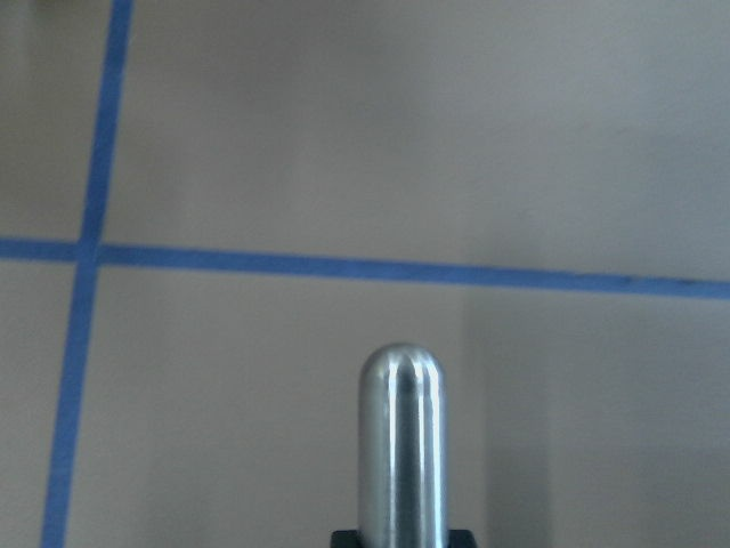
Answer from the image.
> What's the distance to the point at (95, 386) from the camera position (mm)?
approx. 230mm
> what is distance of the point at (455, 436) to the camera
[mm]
approx. 249mm
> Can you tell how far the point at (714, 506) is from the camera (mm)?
approx. 262mm
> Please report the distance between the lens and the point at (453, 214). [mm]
approx. 262mm
